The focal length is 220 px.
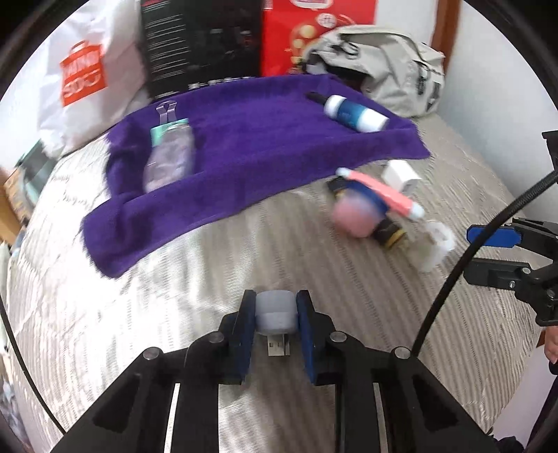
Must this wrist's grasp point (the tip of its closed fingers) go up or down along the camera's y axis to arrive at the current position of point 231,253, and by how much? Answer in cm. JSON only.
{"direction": "up", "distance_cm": 2.6}

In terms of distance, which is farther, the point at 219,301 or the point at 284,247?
the point at 284,247

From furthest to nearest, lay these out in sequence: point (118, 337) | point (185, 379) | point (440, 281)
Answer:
point (440, 281) → point (118, 337) → point (185, 379)

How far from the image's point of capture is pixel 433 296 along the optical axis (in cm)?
12.7

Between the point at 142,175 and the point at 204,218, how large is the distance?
8.9 centimetres

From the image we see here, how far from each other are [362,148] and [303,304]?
0.526ft

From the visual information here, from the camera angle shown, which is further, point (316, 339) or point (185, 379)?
point (316, 339)

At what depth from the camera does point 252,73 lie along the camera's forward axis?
307 millimetres

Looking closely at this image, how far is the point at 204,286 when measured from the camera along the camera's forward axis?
0.130m

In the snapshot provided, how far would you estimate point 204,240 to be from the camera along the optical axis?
149 millimetres

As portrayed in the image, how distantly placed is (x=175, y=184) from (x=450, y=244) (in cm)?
19.7

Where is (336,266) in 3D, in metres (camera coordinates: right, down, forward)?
(0.041, 0.017, 0.141)

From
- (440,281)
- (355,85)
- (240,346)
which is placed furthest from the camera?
(355,85)

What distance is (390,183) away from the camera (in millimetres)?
180

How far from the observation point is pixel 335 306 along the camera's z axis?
12.6cm

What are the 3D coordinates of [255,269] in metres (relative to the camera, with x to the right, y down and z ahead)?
(-0.013, 0.018, 0.138)

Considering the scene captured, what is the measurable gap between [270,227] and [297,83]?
0.930ft

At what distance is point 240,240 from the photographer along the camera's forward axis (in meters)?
0.150

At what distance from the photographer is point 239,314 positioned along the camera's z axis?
0.095m

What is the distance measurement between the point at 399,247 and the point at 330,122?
0.615ft

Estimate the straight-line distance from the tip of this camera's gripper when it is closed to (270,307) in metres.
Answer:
0.026

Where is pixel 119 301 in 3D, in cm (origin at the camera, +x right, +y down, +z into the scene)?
(-11.2, 4.3, 12.0)

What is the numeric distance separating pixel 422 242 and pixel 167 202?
0.179m

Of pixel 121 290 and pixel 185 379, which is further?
pixel 121 290

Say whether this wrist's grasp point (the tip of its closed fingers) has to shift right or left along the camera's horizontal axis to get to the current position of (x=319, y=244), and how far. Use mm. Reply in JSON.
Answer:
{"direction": "right", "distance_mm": 32}

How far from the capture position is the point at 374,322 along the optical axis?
0.392 ft

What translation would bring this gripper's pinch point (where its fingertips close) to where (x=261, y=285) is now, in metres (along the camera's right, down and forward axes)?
(-0.009, -0.007, 0.002)
